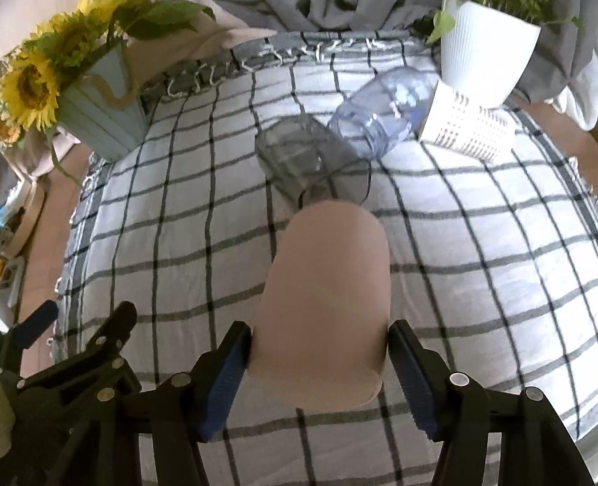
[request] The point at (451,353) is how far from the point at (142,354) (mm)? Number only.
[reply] 259
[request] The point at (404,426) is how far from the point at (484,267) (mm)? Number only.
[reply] 144
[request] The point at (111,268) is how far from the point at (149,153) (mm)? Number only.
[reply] 176
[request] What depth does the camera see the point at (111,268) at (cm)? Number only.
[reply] 25.1
